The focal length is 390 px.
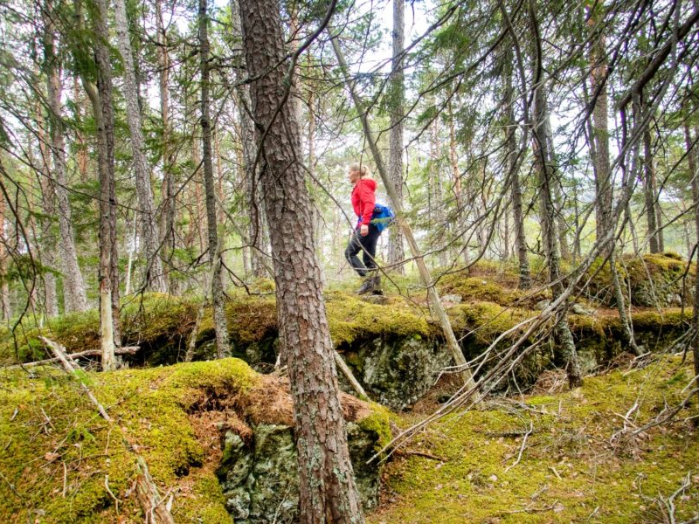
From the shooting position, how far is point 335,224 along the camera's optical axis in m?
23.2

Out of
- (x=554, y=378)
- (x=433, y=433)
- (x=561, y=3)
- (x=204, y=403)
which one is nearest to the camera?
(x=561, y=3)

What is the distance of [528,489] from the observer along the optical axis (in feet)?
11.2

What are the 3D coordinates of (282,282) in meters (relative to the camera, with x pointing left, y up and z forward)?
(0.51, -0.15, 2.94)

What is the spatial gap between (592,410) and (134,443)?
4.34 metres

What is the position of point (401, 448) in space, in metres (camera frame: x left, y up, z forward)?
(-0.54, -1.96, 4.11)

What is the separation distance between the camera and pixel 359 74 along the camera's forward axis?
185 cm

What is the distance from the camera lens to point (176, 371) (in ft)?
11.2

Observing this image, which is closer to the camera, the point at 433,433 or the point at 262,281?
the point at 433,433

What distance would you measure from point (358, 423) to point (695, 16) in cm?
343

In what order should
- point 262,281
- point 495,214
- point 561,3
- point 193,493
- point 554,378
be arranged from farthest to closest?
point 262,281 → point 554,378 → point 193,493 → point 561,3 → point 495,214

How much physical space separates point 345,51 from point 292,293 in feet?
19.3

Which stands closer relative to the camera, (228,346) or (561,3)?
(561,3)

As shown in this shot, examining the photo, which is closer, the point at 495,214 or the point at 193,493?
the point at 495,214

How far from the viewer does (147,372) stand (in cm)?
338

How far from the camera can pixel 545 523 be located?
2933 mm

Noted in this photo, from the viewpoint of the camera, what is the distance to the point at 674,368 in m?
4.62

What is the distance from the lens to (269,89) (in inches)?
114

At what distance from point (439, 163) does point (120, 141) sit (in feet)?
32.4

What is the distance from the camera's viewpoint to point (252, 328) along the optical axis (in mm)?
4948

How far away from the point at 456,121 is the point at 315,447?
2.81 metres

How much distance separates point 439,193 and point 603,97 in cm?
574

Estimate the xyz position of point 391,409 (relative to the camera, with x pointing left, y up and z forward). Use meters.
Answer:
(-0.53, -1.84, 4.89)
